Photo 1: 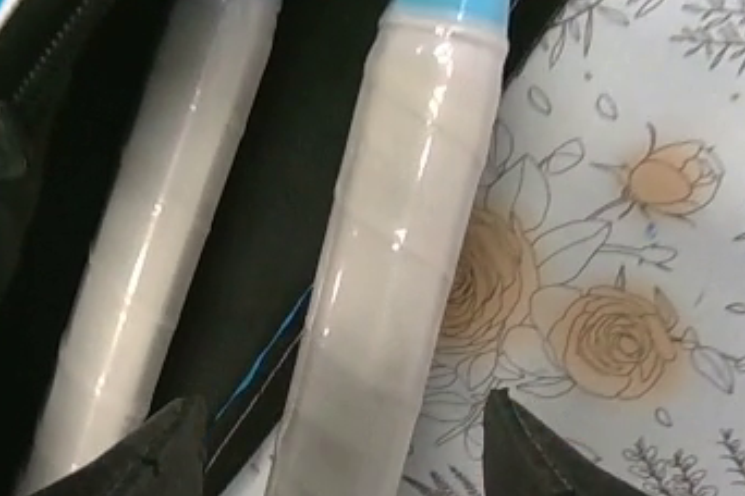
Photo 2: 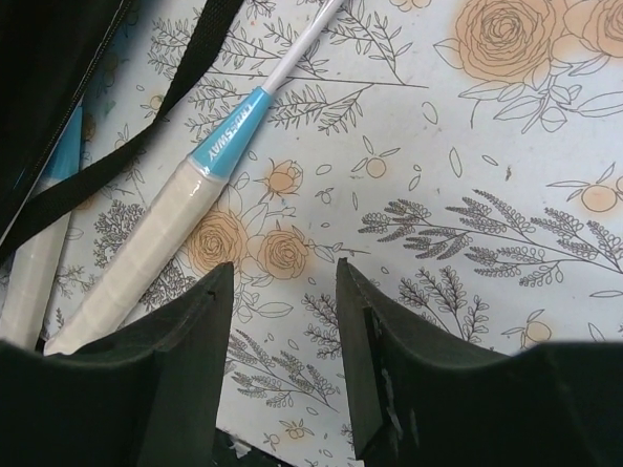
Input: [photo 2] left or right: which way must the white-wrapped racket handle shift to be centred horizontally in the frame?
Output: right
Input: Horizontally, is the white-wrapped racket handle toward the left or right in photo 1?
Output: left
